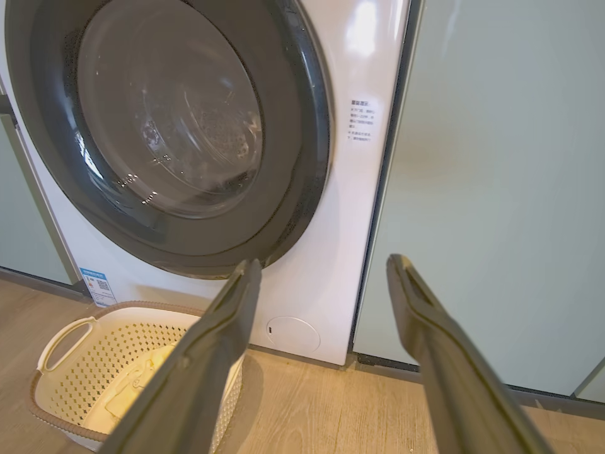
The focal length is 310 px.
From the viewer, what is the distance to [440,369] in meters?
0.066

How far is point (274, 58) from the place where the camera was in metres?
0.342

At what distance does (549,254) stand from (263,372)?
1.812ft

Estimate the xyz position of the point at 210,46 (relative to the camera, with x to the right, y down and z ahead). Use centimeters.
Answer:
(-11.1, -21.7, 37.6)

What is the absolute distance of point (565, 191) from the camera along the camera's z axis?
1.155ft

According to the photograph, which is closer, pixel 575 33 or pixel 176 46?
pixel 575 33

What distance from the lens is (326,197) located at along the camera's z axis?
43.7 cm

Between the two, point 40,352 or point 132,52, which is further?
point 40,352

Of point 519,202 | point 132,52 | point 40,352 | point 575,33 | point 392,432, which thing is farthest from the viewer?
point 40,352

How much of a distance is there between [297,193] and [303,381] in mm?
422

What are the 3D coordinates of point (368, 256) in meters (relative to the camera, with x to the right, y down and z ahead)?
(0.103, 0.047, 0.475)

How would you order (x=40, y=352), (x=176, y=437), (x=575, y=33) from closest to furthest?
(x=176, y=437) < (x=575, y=33) < (x=40, y=352)

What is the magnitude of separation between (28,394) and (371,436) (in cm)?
53.6

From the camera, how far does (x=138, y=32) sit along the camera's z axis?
1.312ft

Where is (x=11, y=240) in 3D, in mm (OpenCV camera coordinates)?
(-649, 30, 711)

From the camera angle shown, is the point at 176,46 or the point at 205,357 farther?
the point at 176,46

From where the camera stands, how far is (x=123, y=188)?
523 millimetres

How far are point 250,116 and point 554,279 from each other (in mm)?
482

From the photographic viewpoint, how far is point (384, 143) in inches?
14.91

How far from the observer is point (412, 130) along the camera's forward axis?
1.188 feet

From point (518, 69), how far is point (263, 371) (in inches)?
25.76

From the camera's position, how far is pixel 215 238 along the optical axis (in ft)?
1.626

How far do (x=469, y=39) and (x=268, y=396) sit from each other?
0.647m
